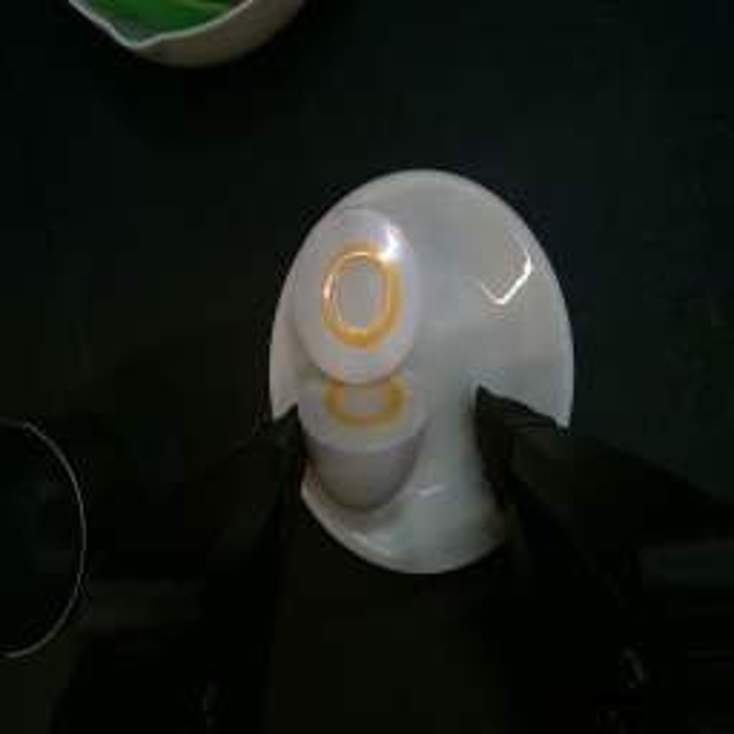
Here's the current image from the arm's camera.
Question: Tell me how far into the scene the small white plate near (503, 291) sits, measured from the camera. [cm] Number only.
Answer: 15.7

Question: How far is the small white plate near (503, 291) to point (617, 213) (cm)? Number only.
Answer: 4.8

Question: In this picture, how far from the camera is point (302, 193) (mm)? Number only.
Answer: 170

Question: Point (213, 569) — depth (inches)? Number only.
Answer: 3.0

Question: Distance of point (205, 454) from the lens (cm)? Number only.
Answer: 16.7

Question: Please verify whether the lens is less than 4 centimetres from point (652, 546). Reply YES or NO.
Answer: NO

